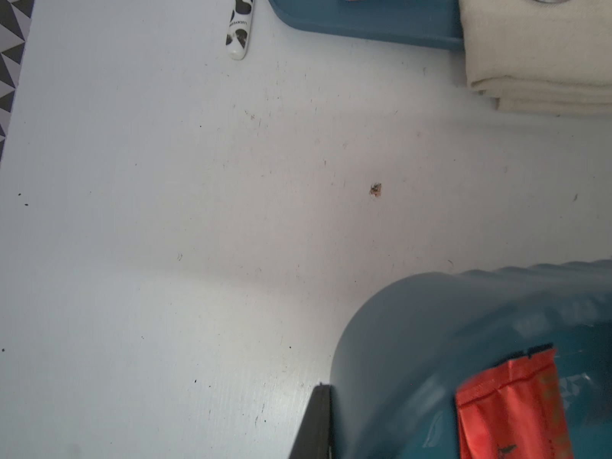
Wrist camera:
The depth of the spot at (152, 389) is 20.3 cm.
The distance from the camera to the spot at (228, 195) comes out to 21.3 cm.
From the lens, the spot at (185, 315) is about 20.6 cm away.
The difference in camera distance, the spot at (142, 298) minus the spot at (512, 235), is 2.8 cm.
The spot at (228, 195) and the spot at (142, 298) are 10.7 cm apart.
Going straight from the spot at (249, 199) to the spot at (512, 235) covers 19.9 cm.
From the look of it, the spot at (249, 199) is 21.1 cm from the camera.
